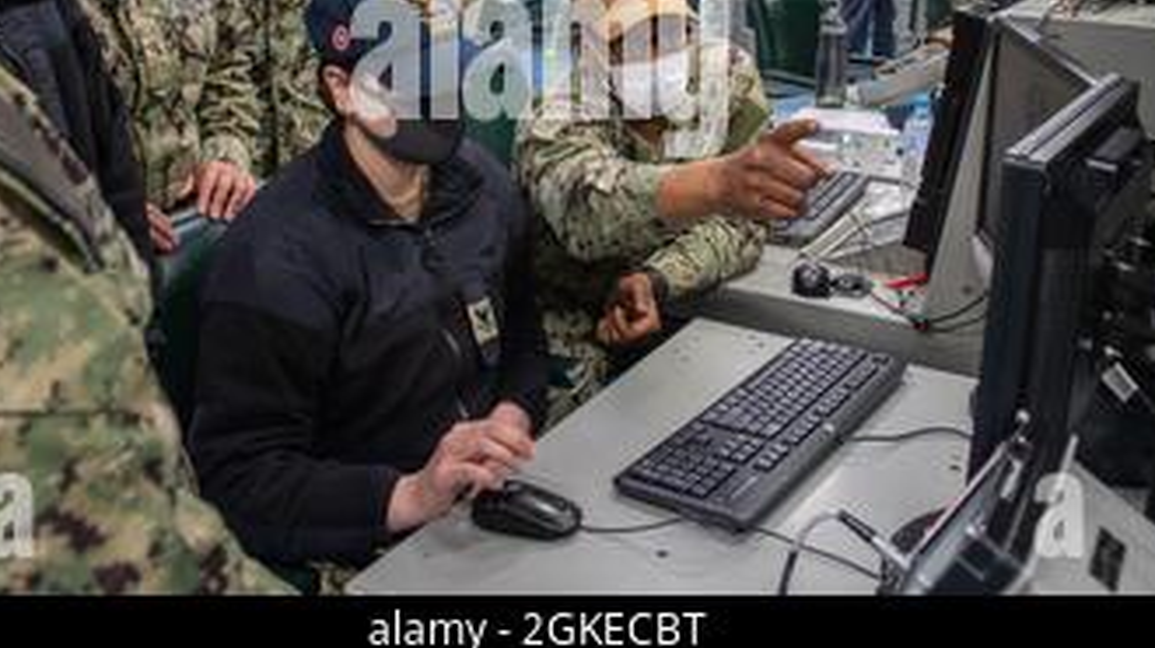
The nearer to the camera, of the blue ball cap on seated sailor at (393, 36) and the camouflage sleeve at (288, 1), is the blue ball cap on seated sailor.
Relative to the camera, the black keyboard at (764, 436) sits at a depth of 184cm.
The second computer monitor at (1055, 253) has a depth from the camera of 143cm.
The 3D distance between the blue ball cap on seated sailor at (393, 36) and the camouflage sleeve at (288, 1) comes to 84cm.
